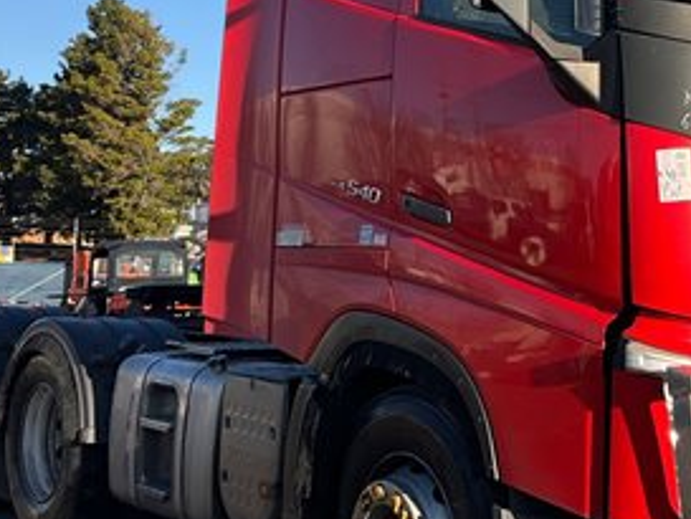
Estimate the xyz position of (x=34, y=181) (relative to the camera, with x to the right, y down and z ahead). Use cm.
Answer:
(-1750, -462, 7687)

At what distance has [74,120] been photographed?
6500 cm

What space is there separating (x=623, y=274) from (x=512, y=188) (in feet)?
1.97

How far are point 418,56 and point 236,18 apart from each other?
5.65 feet

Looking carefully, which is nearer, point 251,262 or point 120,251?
point 251,262

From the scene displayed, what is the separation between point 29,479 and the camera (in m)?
8.04

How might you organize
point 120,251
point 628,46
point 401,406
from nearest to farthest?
1. point 628,46
2. point 401,406
3. point 120,251

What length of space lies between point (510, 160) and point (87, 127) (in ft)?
202

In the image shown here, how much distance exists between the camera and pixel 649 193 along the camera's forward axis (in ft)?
12.9

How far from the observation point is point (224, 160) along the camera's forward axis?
21.4 feet

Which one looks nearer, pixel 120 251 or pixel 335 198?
pixel 335 198

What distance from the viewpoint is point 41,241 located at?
7334cm

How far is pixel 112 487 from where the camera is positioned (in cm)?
692

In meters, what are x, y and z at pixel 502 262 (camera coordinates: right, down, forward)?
(0.54, 0.01, 4.46)

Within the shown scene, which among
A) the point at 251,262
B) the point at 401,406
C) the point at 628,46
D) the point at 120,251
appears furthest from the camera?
the point at 120,251

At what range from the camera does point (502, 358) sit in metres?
4.38

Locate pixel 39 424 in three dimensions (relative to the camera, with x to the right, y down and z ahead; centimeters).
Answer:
(-176, 94, 802)

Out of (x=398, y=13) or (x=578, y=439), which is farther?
(x=398, y=13)

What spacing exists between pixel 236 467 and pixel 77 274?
13028 millimetres

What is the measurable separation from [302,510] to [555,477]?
150 centimetres

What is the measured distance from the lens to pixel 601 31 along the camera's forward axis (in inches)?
159

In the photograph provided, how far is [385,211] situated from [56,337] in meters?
3.15

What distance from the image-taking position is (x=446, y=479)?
185 inches
